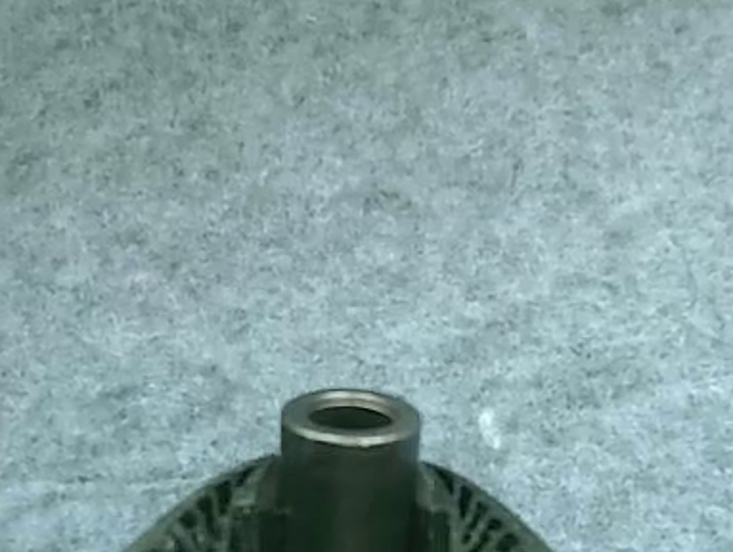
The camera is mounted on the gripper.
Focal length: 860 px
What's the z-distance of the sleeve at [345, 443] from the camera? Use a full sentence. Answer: The depth of the sleeve at [345, 443] is 11.0 cm.
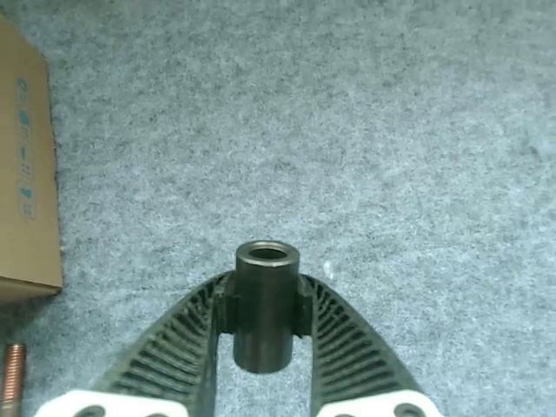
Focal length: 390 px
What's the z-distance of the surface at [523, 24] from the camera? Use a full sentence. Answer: The depth of the surface at [523, 24] is 23.9 cm.
